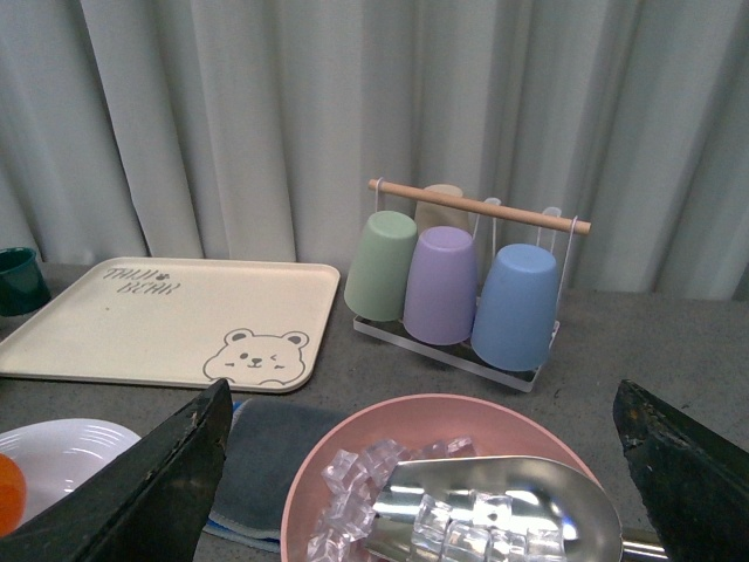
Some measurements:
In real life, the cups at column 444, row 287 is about 12.2 cm long.
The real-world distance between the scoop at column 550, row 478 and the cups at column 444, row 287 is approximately 21.0 cm.
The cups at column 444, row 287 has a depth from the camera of 45.6 cm.
